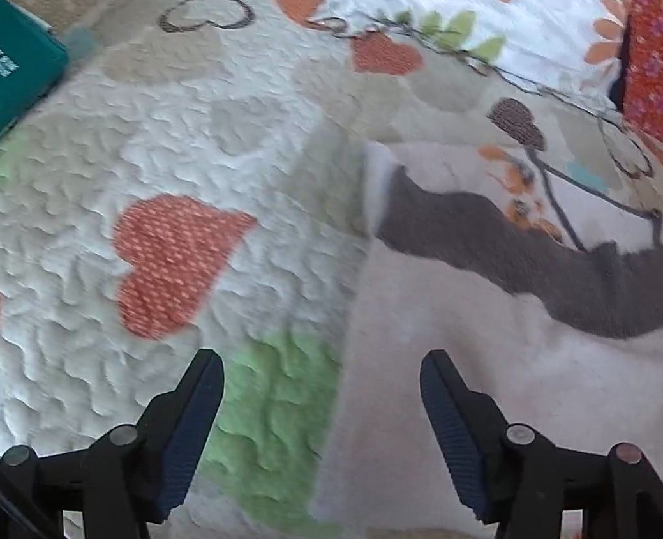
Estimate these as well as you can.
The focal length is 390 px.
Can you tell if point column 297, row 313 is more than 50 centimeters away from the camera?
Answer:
no
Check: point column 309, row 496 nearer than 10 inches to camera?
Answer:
yes
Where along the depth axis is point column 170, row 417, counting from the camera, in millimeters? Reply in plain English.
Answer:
Point column 170, row 417 sits 81 millimeters from the camera.
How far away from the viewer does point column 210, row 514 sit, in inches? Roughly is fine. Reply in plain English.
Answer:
The depth of point column 210, row 514 is 6 inches.
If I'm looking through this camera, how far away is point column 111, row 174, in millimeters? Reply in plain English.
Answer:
In this image, the depth of point column 111, row 174 is roughly 222 millimeters.
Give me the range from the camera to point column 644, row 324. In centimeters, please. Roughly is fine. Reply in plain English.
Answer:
The depth of point column 644, row 324 is 23 centimeters.
